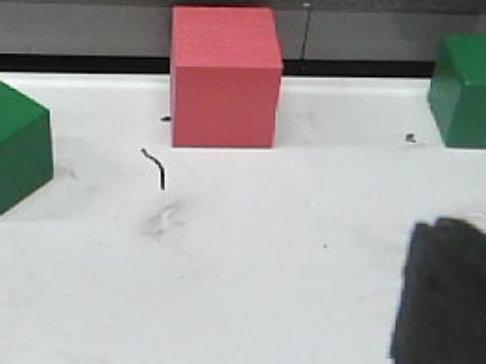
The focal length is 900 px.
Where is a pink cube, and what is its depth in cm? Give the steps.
Location: (228, 63)
Endpoints: (226, 8), (226, 146)
Apparent span = 146 - 8 = 138 px
Real span ≈ 8.1 cm
Depth = focal length · real span / apparent span = 900 · 8.1 / 138 = 52.8 cm
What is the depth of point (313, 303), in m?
0.442
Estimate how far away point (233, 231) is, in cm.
47.8
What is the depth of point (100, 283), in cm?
44.7
